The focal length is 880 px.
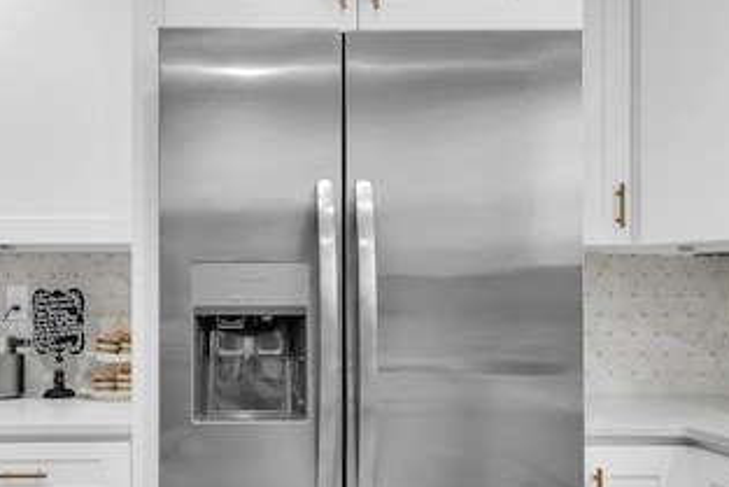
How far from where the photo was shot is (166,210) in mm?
1912

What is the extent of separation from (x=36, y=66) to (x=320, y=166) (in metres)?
1.08

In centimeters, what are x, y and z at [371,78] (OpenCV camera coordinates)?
(1, -36, 202)

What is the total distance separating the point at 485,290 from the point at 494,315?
6 centimetres

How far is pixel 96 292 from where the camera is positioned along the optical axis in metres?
2.86

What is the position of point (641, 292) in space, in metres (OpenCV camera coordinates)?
(0.88, 0.17, 2.99)

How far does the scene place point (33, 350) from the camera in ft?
9.10

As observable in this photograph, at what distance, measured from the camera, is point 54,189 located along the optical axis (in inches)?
99.6

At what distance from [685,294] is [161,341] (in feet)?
6.02

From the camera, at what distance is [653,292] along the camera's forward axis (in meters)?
2.99

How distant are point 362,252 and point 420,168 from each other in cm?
24

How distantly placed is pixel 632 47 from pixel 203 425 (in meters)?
1.67

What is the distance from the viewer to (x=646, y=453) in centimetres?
228

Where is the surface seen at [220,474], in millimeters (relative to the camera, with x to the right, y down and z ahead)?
(-320, 512, 1900)

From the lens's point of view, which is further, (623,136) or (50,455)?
(623,136)

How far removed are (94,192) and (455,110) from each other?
112 cm

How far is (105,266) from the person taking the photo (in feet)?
9.44

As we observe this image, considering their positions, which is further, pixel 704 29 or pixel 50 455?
pixel 704 29

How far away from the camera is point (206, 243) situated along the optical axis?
1.92 meters

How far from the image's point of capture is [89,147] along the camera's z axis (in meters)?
2.55

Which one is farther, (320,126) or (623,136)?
(623,136)
